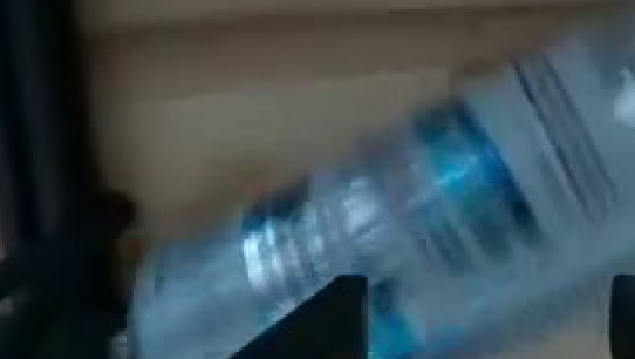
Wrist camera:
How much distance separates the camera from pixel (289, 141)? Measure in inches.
8.2
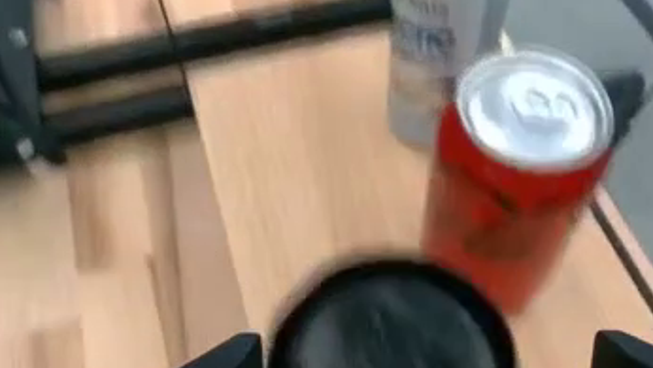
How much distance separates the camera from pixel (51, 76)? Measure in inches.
18.0
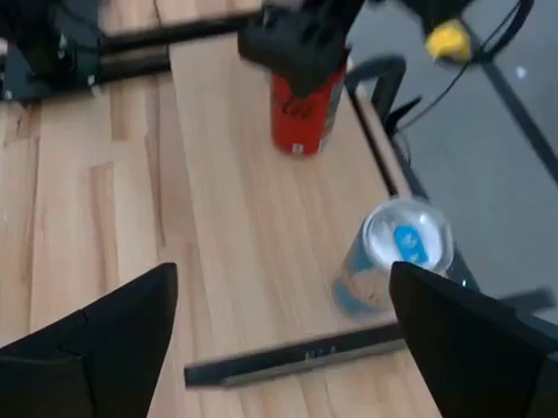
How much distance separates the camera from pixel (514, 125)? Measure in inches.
60.5
